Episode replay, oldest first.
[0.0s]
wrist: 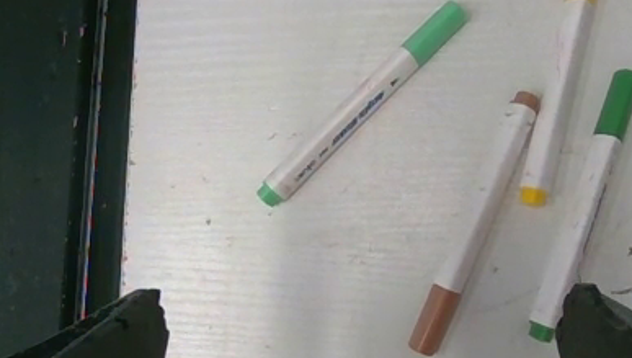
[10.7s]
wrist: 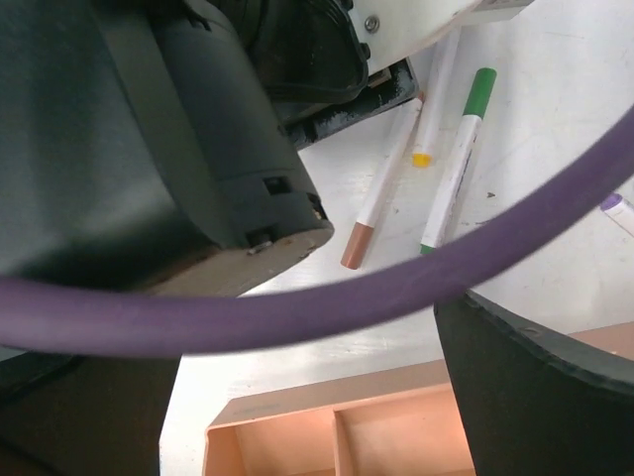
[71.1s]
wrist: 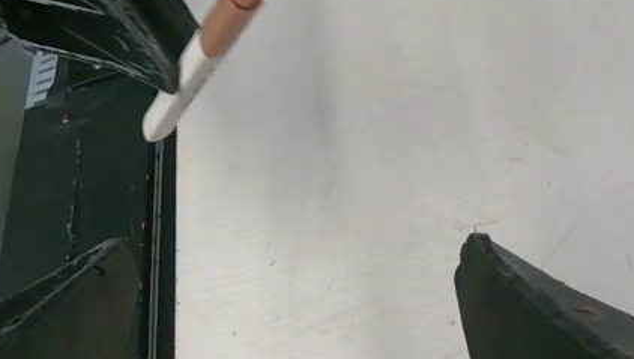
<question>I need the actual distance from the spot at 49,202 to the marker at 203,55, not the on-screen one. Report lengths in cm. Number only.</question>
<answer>33.0</answer>
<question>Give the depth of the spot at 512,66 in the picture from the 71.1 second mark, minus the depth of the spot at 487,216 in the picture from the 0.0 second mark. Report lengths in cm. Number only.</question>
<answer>11.1</answer>
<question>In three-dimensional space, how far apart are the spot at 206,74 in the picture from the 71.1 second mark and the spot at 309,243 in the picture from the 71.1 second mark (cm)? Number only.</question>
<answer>19.5</answer>
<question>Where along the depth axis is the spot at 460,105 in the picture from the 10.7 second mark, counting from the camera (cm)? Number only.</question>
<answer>27.6</answer>
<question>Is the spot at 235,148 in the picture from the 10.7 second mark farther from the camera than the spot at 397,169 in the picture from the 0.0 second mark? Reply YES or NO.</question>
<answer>NO.</answer>
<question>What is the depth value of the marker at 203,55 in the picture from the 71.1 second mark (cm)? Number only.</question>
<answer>22.2</answer>
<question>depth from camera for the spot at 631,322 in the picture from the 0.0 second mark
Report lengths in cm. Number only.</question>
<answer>11.5</answer>
